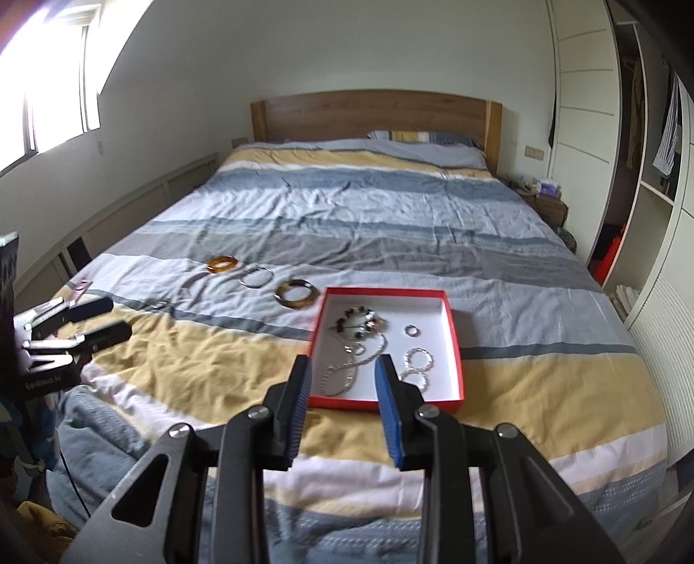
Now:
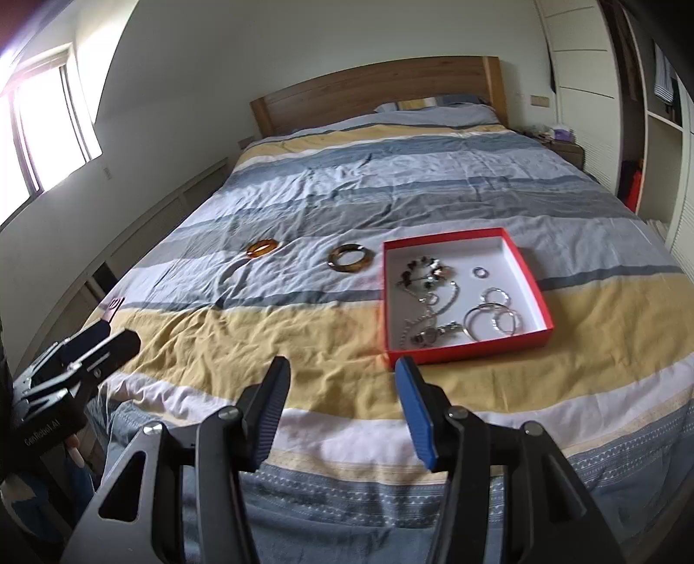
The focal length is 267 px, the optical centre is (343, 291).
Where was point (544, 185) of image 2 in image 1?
[510, 245]
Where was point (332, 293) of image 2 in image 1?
[271, 326]
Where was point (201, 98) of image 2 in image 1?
[206, 88]
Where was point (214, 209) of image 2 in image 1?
[191, 209]
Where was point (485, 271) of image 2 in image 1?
[417, 330]
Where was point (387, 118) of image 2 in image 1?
[377, 146]
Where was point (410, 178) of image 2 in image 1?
[378, 216]
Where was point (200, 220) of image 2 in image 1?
[175, 218]
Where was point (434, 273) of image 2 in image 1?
[367, 325]
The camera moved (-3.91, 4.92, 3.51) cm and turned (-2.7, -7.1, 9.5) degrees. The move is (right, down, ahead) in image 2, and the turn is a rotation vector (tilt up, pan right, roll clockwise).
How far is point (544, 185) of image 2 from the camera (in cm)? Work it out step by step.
In image 1: (510, 245)
Lens distortion: too large to triangulate
Depth ≈ 52.5 cm
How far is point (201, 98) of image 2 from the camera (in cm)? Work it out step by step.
In image 1: (206, 88)
Lens distortion: too large to triangulate
Depth ≈ 154.3 cm
